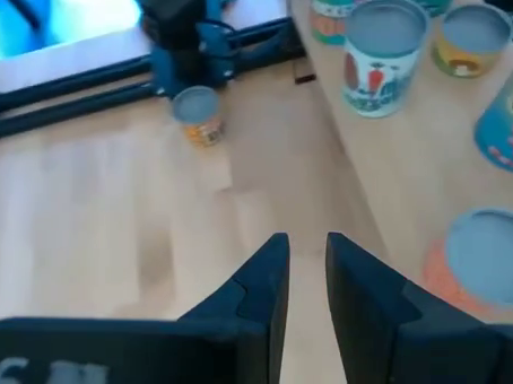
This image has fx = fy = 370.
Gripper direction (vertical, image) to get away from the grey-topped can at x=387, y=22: down.
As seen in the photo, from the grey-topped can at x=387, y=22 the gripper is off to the left.
